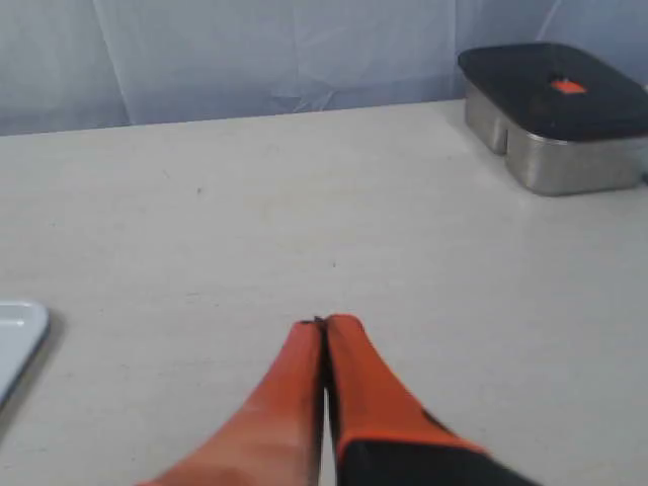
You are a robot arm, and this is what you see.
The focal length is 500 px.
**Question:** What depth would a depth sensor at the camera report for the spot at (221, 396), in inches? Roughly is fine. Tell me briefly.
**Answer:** Close to 13 in.

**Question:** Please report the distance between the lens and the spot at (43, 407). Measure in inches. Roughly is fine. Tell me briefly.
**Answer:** Maybe 13 in.

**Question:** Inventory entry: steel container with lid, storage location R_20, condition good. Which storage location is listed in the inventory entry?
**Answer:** Location R_20

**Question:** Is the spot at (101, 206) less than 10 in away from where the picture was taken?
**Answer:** no

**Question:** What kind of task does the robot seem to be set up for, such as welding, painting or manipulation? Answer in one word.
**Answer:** Manipulation

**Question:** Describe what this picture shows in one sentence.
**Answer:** A gripper with orange-red fingers points over a mostly empty pale tabletop, with a metal container with a black top at the far right and part of a light-coloured flat object at the left edge.

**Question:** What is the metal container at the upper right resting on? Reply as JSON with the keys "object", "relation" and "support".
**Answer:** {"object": "metal container", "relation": "on", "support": "table"}

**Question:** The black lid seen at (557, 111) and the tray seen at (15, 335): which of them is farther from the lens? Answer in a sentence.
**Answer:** My answer is the black lid.

